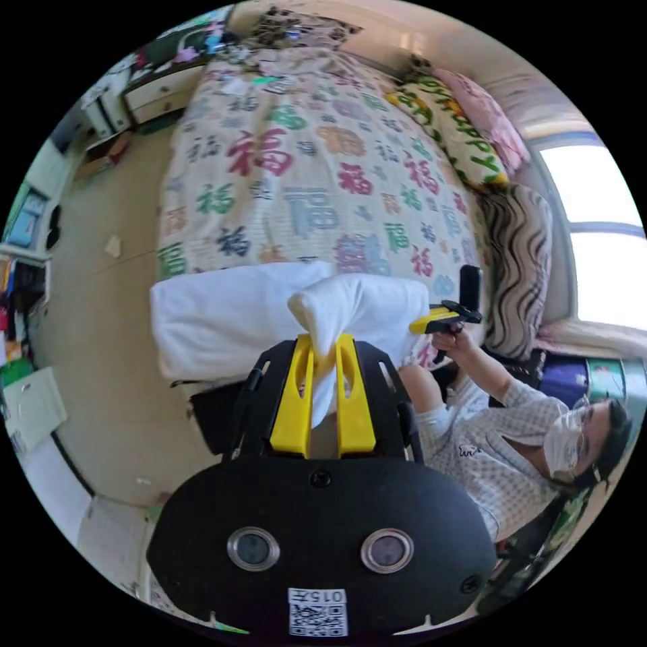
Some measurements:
The estimated depth of pixel (482,328) from the camera is 82.1 centimeters.
